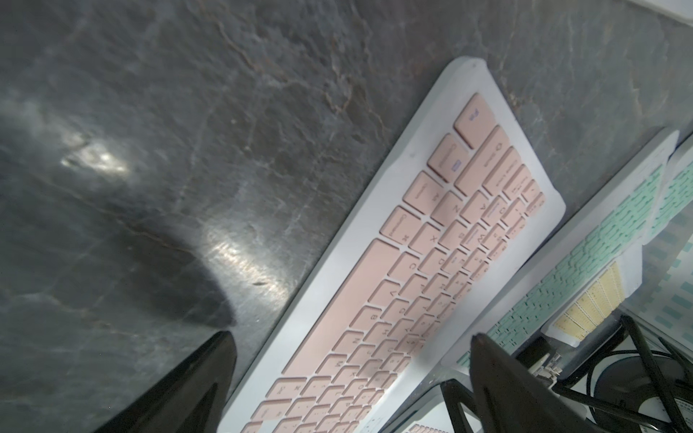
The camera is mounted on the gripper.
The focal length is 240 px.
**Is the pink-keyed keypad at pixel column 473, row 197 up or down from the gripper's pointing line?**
Up.

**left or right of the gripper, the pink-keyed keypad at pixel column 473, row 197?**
Right.

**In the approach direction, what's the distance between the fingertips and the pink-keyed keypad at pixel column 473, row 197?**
Around 0.048 m.

